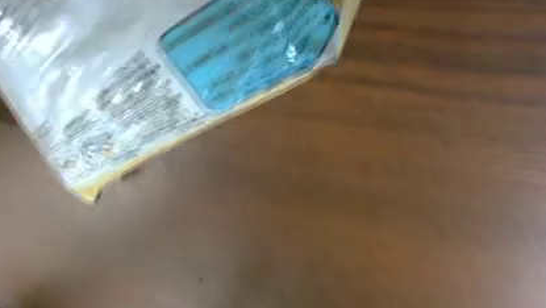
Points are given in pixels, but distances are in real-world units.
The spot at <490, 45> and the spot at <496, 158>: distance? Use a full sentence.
From the spot at <490, 45> to the spot at <496, 158> it is 0.041m.

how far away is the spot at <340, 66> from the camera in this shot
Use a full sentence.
The spot at <340, 66> has a depth from the camera of 0.173m.

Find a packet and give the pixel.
<149, 48>

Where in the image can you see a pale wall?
This image doesn't seem to have a pale wall in it.

